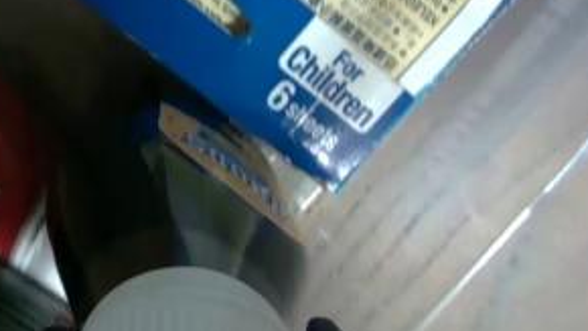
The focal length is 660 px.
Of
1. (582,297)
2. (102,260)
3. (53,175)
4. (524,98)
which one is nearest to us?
(102,260)

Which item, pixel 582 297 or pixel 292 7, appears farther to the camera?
pixel 582 297

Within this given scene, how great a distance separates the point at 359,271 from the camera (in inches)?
7.78

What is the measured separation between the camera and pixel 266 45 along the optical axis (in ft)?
0.470

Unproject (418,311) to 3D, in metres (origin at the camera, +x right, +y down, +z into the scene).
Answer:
(0.035, 0.042, 0.204)

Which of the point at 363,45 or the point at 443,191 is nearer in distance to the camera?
the point at 363,45

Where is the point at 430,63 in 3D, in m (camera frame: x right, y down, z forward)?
(0.029, -0.023, 0.153)

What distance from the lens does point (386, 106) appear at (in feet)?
0.497

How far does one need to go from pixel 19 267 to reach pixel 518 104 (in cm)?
13.6

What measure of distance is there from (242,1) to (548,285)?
0.420 feet

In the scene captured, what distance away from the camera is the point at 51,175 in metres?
0.136

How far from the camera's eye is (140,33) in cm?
13.8

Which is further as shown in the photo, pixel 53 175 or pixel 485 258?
pixel 485 258

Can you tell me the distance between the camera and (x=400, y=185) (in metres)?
0.192

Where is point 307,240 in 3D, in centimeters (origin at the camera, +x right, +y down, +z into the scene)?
(0.3, 2.1, 19.2)

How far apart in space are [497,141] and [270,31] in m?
0.081

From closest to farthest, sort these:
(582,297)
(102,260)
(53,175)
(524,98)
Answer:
(102,260), (53,175), (524,98), (582,297)

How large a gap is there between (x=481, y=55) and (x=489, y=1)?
0.035 metres

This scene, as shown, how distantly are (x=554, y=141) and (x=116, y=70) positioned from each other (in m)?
0.121

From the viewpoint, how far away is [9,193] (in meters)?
0.131

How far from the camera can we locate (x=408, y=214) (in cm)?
19.5

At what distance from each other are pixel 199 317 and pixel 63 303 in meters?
0.071

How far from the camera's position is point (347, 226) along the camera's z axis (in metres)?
0.193
